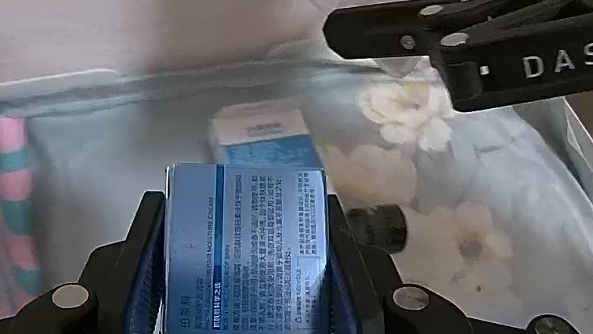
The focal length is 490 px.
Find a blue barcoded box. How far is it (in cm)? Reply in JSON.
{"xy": [247, 230], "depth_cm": 10.1}
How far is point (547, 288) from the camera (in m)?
0.338
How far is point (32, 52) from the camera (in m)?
0.296
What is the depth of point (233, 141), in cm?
37.3
